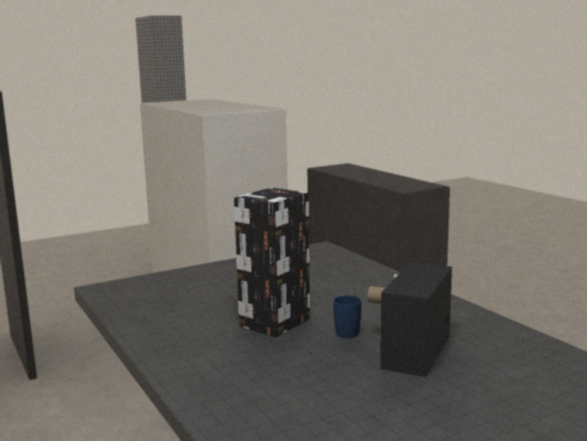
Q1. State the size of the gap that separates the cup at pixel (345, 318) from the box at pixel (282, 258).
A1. ~64 millimetres.

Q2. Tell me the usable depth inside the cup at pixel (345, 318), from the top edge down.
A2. ~54 millimetres.

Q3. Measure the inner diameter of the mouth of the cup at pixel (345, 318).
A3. ~43 millimetres.

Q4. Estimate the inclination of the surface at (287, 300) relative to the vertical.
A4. ~0 deg.

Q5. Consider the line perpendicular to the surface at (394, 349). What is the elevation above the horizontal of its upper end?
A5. ~0 deg.

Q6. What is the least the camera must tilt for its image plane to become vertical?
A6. ~14 deg.

